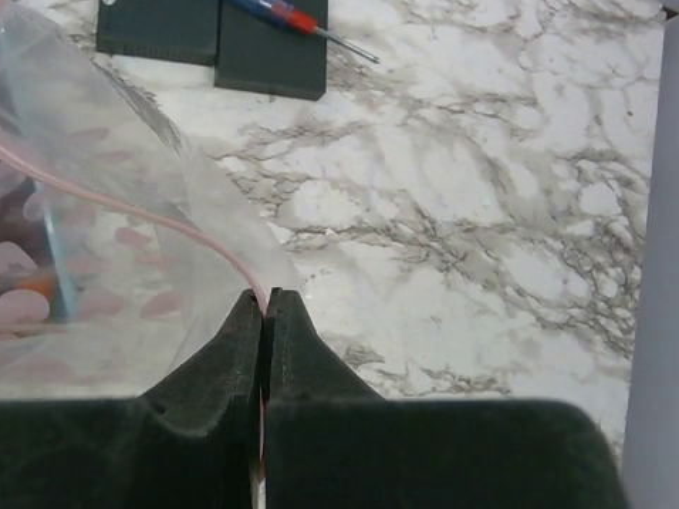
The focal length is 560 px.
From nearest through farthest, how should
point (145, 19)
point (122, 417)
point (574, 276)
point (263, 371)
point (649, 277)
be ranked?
point (122, 417) → point (263, 371) → point (145, 19) → point (574, 276) → point (649, 277)

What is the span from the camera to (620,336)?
25.07 inches

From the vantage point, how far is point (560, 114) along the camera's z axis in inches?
25.03

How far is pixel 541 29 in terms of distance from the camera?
0.639 m

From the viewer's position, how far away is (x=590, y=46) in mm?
664

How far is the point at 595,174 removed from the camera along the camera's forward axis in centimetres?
64.7

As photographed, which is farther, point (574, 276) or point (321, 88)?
point (574, 276)

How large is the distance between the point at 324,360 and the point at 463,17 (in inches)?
23.24

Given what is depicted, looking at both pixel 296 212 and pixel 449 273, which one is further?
pixel 449 273

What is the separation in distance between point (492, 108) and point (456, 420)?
0.613 metres

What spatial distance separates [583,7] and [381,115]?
31.4 centimetres

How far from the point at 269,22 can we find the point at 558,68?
0.348 meters

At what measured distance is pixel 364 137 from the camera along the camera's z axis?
543 millimetres

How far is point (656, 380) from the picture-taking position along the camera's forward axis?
0.640m

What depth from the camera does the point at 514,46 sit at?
24.51 inches

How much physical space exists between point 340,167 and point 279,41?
127mm

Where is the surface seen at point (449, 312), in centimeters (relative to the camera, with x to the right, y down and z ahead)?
(10.7, 5.6, 56.0)

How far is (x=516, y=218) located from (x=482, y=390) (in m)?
0.181

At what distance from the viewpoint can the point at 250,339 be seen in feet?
0.350

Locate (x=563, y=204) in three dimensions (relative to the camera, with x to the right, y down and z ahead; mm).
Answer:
(244, -56, 625)

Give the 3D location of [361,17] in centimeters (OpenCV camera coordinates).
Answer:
(2.2, -23.9, 55.5)

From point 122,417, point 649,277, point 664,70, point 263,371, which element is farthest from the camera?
point 664,70

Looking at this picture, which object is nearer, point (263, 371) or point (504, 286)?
point (263, 371)
